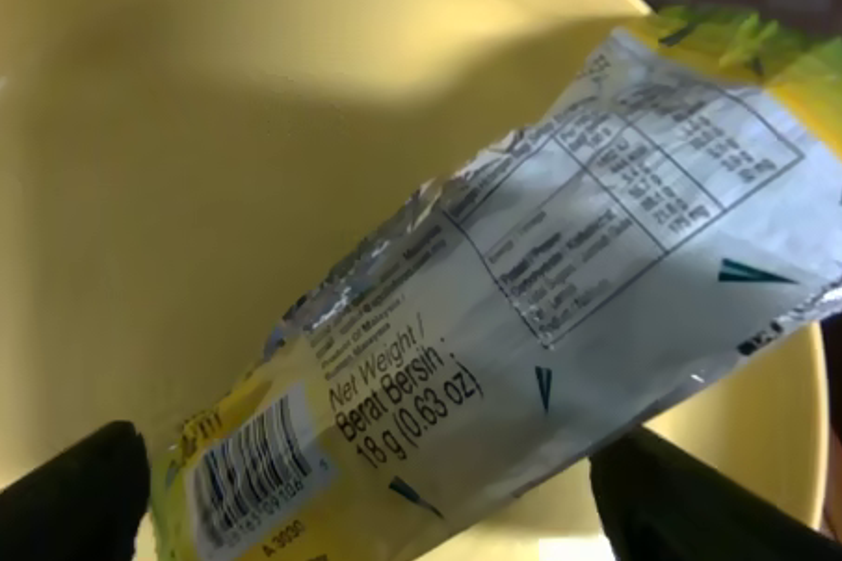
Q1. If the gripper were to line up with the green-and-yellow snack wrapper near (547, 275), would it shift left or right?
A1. Right

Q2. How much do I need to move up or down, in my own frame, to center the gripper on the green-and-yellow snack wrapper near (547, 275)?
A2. Up: 33 mm

